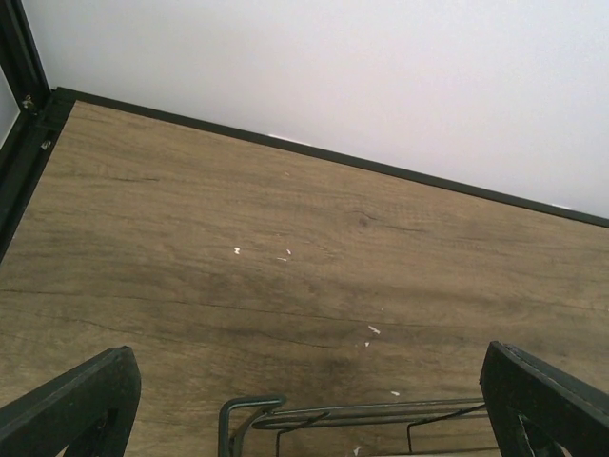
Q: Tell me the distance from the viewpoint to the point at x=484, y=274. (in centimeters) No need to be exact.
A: 53 cm
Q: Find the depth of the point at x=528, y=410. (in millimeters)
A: 76 mm
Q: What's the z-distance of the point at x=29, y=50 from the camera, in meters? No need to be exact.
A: 0.41 m
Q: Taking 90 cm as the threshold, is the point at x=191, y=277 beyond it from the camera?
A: no
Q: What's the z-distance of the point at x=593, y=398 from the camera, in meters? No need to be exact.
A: 0.06 m
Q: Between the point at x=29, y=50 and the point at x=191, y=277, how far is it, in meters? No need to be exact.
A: 0.32 m
